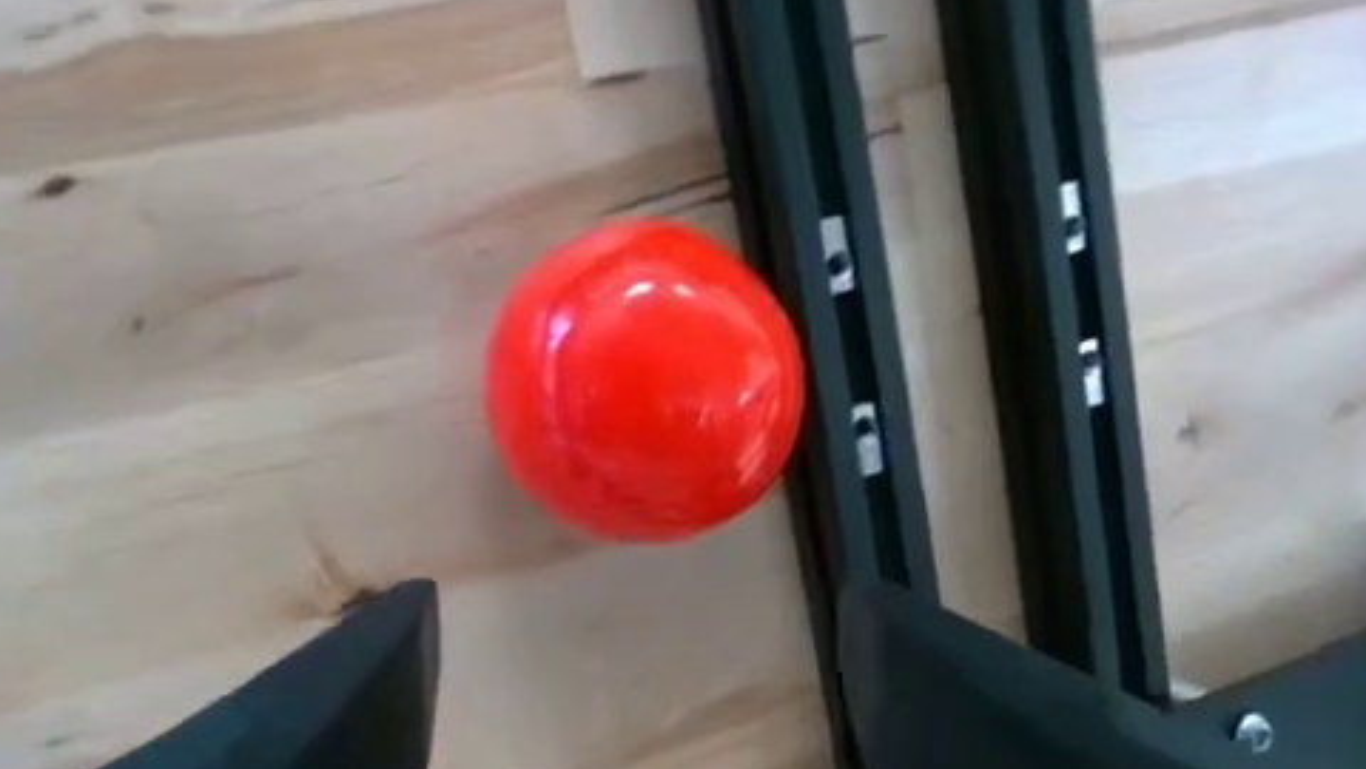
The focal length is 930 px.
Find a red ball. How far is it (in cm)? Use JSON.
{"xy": [644, 400], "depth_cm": 14.7}
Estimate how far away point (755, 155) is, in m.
0.18
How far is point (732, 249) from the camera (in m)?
0.19
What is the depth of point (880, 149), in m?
0.20
